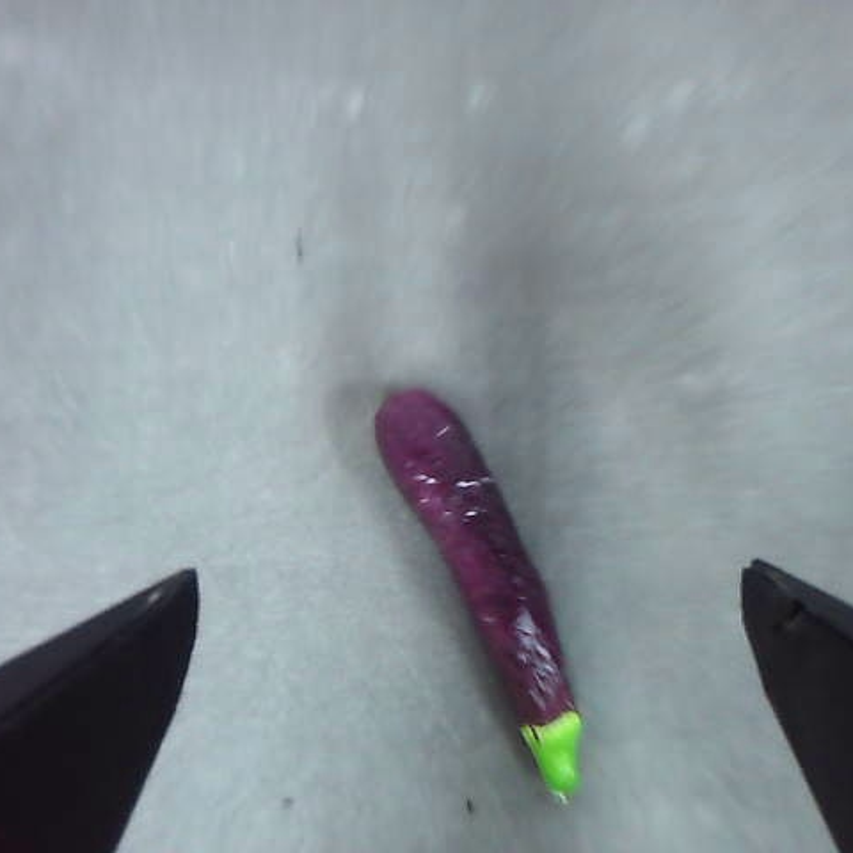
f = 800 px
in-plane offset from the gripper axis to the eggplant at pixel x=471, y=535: Left 0.001 m, then down 0.080 m.
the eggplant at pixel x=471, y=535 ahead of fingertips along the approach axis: 0.169 m.
